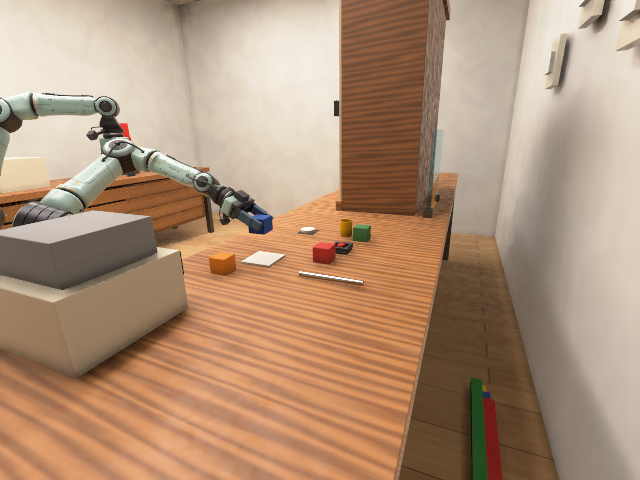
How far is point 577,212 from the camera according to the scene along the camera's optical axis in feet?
4.307

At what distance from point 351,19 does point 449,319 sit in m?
1.850

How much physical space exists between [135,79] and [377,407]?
5.032m

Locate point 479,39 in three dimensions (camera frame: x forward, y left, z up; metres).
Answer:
(3.482, -1.673, 2.104)

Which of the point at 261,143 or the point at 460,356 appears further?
the point at 261,143

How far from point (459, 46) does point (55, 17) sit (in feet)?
13.755

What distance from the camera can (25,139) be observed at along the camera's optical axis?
3242 millimetres

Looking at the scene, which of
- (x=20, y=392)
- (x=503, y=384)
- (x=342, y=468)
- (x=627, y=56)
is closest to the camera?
(x=342, y=468)

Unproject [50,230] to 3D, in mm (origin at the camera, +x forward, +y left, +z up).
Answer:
(586, 475, 17)

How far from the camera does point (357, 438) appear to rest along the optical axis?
1.395ft

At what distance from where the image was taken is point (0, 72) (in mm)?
3020

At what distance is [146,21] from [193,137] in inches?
61.12

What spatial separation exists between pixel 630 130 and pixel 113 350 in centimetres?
141.5

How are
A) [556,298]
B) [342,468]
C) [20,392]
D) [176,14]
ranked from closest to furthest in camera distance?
[342,468] < [20,392] < [556,298] < [176,14]

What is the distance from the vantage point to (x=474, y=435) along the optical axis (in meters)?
1.318

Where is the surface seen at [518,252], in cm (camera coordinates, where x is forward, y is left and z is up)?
(242.5, -145.0, -9.1)

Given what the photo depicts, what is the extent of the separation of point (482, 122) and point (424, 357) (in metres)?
2.939

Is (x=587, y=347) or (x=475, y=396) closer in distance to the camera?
(x=587, y=347)

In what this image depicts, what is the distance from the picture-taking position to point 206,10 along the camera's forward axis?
4.571m

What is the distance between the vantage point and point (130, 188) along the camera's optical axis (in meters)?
3.264

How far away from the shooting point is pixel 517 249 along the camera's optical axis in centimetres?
247.6

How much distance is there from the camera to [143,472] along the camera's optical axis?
38.8 cm

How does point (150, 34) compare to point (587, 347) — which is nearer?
point (587, 347)
